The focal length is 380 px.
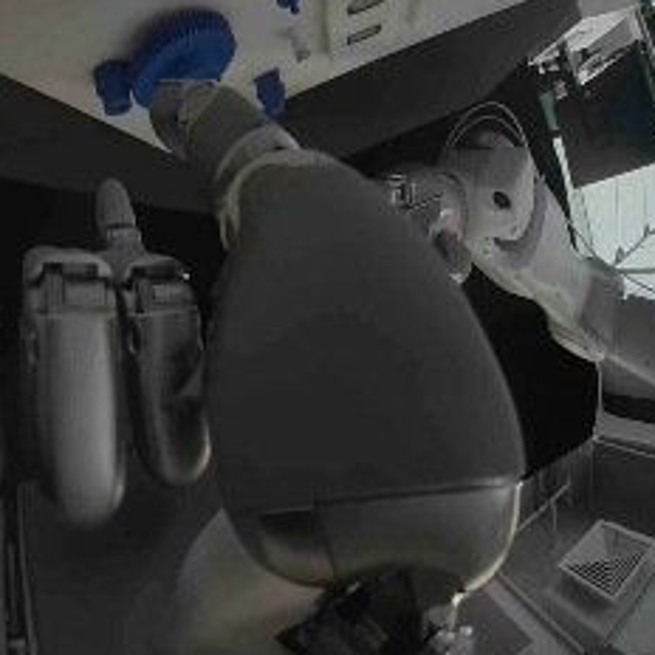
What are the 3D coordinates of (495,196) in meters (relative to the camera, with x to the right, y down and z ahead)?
(0.156, -0.086, 0.329)

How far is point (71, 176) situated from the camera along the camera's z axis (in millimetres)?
263

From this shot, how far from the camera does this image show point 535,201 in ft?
1.231

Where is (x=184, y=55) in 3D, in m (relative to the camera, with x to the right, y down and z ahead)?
(-0.067, -0.107, 0.155)

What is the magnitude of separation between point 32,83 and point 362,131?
1.523 feet

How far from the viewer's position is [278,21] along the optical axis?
18.8 centimetres

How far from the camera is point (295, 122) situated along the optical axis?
1.238 ft

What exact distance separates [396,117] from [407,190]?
0.254 meters

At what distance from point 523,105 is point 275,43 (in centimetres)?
146.4

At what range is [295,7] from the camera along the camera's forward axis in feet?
0.493

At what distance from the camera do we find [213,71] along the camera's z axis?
0.575ft

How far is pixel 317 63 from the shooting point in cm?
26.1

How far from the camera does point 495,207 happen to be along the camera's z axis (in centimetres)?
33.3

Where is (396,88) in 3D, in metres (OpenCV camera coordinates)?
(0.089, -0.210, 0.400)

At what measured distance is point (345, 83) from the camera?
0.326 m
